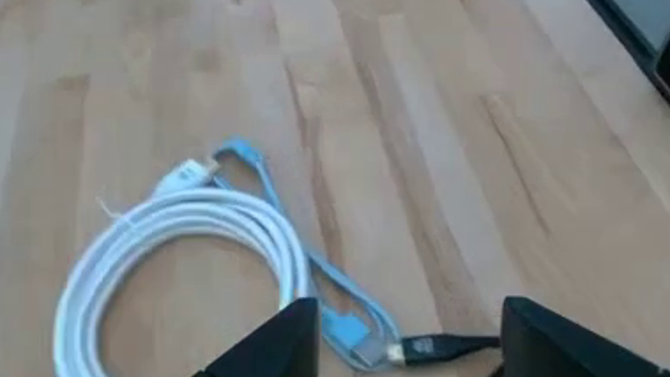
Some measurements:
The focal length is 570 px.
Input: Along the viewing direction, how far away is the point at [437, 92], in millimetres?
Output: Approximately 384 mm.
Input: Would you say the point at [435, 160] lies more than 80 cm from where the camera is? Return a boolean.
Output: false
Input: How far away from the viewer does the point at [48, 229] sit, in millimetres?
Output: Maybe 338 mm.
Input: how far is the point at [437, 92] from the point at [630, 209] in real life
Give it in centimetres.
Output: About 14.2 cm apart.
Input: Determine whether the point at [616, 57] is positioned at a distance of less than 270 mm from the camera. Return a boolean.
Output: false
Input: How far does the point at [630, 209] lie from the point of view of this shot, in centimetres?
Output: The camera is 31.1 cm from the point at [630, 209].
